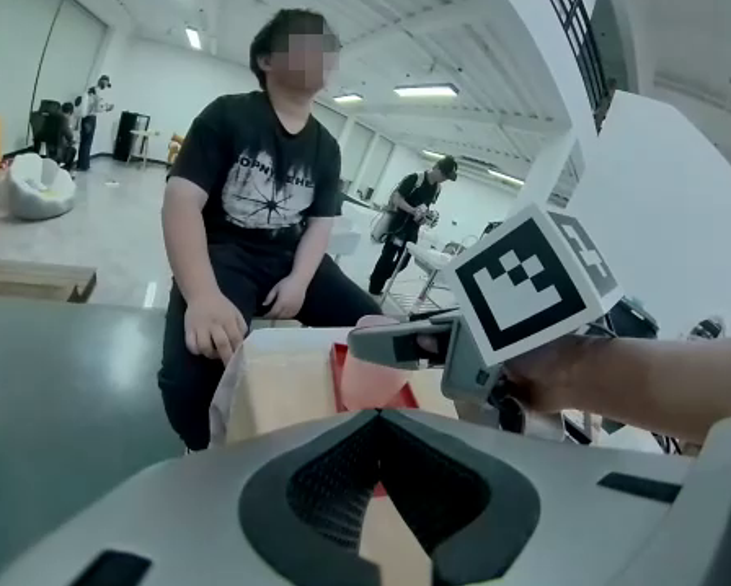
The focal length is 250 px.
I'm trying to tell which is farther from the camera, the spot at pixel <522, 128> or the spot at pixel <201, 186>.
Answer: The spot at pixel <522, 128>.
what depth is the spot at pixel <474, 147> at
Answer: 4367 millimetres.
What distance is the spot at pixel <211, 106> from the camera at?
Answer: 451 millimetres.
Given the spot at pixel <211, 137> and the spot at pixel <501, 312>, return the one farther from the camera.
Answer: The spot at pixel <211, 137>.
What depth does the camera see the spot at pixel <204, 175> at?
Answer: 467 millimetres.
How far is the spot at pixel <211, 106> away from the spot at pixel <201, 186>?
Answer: 209 millimetres.
